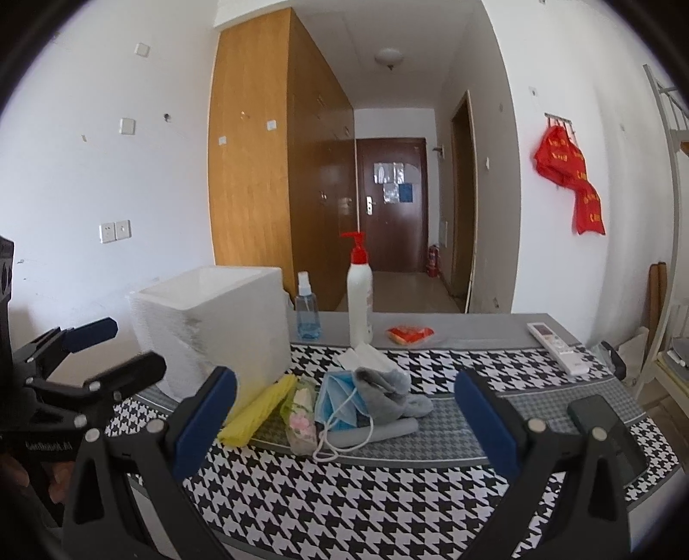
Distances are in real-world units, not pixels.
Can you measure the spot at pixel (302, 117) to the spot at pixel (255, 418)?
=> 1.806 m
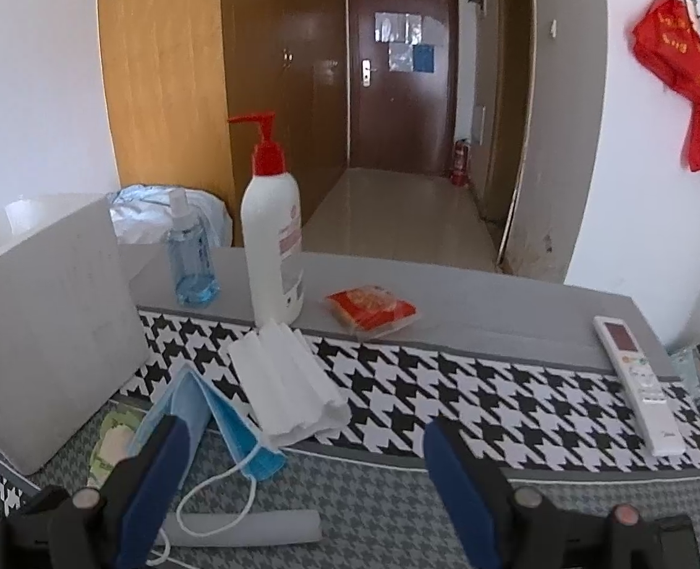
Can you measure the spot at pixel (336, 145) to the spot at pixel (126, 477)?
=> 3.311 m
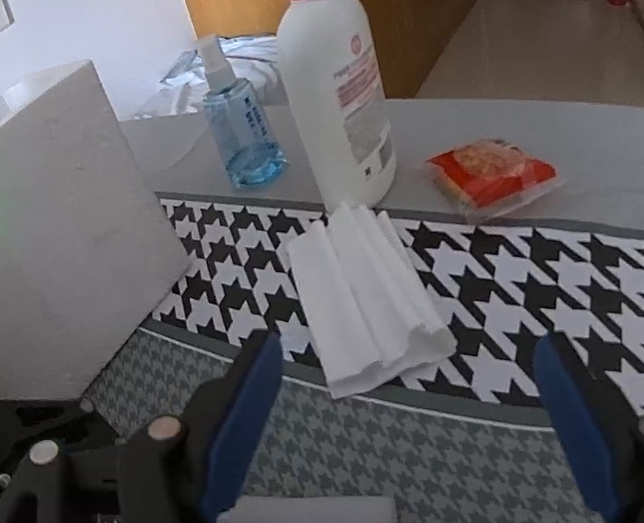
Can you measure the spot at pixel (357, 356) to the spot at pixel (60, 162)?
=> 0.191 m
